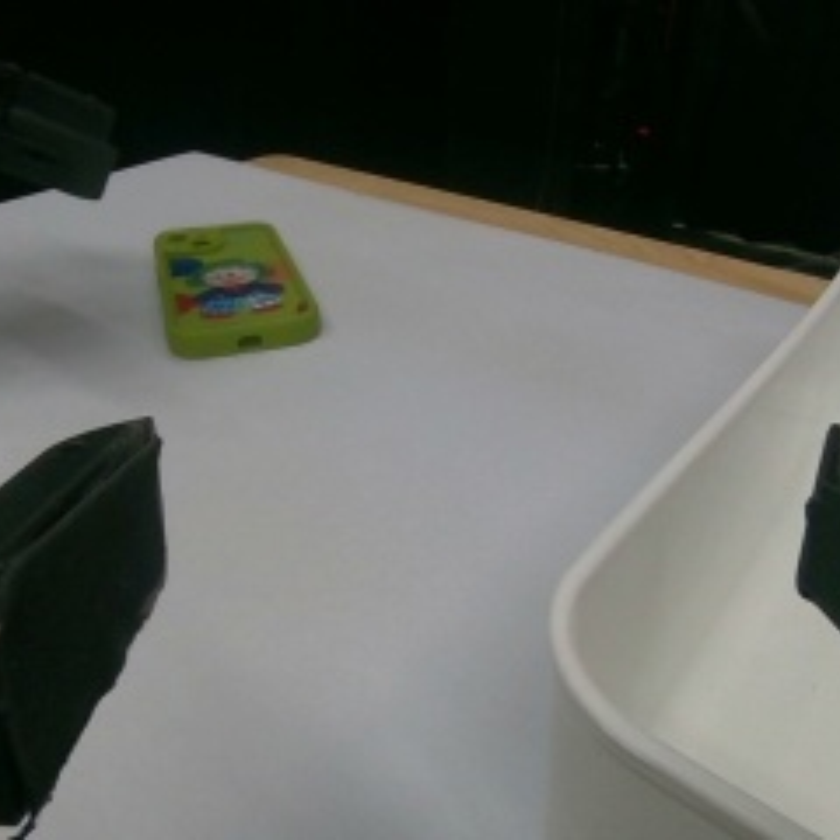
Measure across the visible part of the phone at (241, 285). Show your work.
Physical span ≈ 7.3 cm
Edges: (164, 298), (302, 276)
Span in the image = √((302 − 164)² + (298 − 276)²) = 140 px
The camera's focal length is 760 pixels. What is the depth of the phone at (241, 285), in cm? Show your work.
Depth = focal length × physical span / span in the image = 760 × 7.3 / 140 = 39.6 cm
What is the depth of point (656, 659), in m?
0.172
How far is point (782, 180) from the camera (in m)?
1.980
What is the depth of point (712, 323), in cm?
39.0
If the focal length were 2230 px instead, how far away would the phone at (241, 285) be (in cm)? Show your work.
Depth = focal length × physical span / span in the image = 2230 × 7.3 / 140 = 116.3 cm
